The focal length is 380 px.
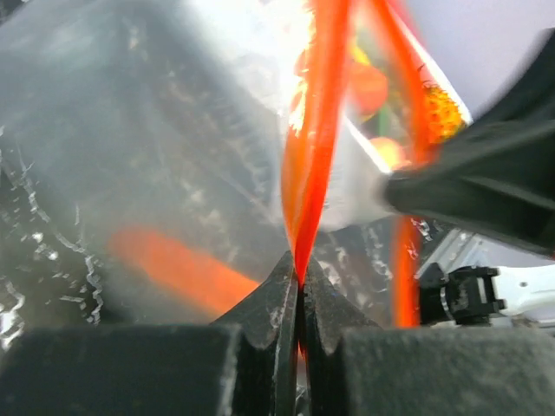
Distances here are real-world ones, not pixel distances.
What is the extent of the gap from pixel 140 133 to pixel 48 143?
0.095 m

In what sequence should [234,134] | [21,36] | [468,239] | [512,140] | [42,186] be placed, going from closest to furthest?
1. [512,140]
2. [42,186]
3. [21,36]
4. [234,134]
5. [468,239]

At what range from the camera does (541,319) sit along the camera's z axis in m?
0.753

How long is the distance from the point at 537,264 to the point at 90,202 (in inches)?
32.50

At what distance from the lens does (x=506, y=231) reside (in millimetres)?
166

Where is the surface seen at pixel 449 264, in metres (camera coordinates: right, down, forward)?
(0.342, 0.113, 0.719)

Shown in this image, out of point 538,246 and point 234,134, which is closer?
point 538,246

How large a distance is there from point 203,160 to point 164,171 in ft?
0.180

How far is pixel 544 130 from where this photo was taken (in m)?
0.147

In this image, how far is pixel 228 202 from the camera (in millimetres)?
492

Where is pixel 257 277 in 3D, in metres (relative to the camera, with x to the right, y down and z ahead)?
(-0.024, 0.088, 0.477)

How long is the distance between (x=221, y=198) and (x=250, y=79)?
20.0 centimetres

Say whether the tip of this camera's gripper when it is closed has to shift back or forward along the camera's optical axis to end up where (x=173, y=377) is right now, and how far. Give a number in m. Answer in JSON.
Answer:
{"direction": "back", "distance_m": 0.116}

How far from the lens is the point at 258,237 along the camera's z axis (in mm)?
498

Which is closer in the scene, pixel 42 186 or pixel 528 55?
pixel 42 186

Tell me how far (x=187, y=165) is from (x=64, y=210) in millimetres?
146

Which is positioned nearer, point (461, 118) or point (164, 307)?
point (164, 307)

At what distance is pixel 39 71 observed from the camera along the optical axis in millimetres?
418

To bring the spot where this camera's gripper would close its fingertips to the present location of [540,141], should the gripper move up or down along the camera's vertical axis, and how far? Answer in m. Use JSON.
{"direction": "up", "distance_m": 0.049}

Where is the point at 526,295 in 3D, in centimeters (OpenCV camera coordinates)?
(33.6, 11.8, 47.6)

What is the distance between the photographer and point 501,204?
0.163 m

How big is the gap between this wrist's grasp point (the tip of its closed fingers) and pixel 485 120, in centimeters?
11.1

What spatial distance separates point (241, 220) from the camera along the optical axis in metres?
0.493

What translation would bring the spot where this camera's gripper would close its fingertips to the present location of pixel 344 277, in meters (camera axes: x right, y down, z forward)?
(0.092, 0.085, 0.409)

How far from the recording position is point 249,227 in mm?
496

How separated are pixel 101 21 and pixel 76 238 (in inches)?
11.05

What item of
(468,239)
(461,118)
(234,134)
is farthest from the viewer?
(468,239)
